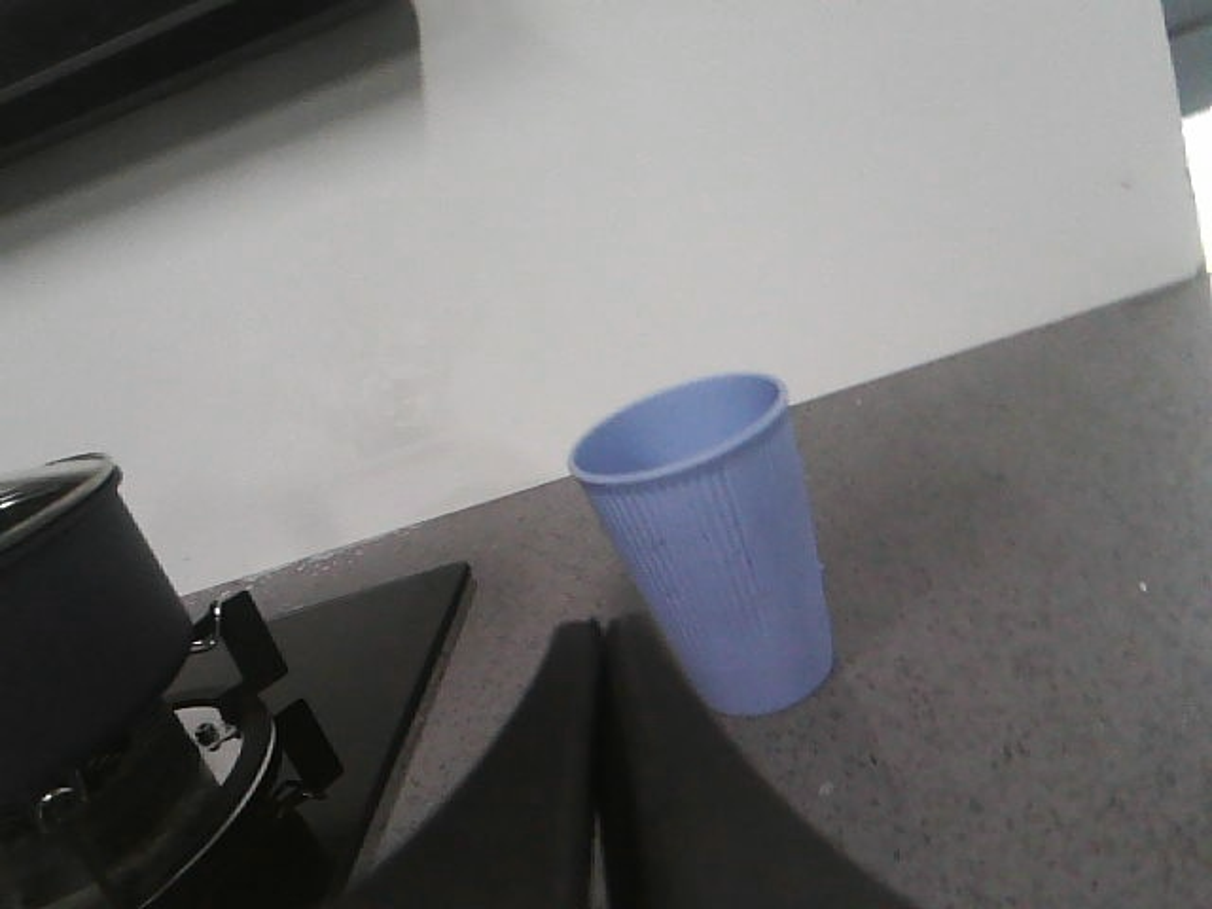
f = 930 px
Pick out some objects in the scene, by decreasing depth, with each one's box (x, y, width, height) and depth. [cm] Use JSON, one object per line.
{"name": "black cooking pot", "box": [0, 454, 191, 355], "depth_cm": 34.9}
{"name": "blue plastic cup", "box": [570, 375, 263, 341], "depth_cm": 29.2}

